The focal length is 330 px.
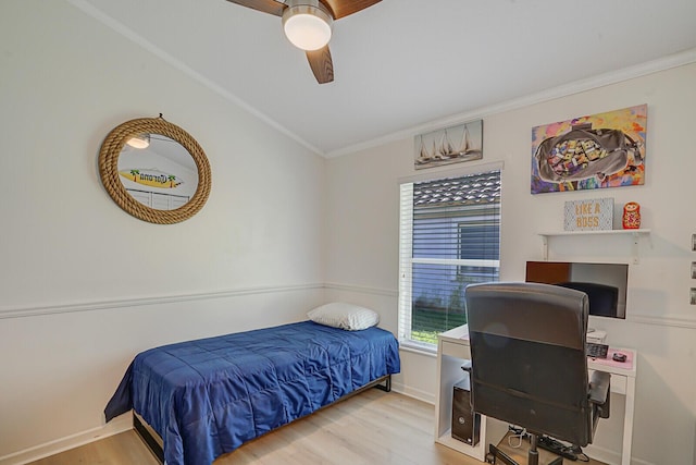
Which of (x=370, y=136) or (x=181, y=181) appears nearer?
(x=181, y=181)

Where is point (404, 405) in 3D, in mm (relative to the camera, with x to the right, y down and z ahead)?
(470, 1452, 2791)

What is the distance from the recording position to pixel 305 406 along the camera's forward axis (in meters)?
2.30

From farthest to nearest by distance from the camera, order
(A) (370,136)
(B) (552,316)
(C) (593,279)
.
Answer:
(A) (370,136) → (C) (593,279) → (B) (552,316)

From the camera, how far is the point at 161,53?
255cm

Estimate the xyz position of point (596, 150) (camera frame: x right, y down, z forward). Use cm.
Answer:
(158, -52, 211)

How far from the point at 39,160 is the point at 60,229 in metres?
0.44

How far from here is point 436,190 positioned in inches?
116

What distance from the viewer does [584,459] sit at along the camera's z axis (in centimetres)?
206

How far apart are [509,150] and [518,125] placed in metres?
0.18

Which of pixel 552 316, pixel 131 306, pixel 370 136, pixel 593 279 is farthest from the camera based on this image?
pixel 370 136

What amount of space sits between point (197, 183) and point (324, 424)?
7.00 feet

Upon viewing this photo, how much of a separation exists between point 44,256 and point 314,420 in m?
2.13

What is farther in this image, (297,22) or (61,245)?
(61,245)

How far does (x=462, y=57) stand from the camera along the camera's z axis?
2.11 m

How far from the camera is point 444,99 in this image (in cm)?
254

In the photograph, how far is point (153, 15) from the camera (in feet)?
7.27

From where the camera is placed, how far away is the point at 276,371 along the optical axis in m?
2.19

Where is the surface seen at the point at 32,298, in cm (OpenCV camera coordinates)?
(-194, 41, 204)

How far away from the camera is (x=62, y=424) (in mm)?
2119

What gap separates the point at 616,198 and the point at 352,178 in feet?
7.25

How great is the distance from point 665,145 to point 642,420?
1.61 m
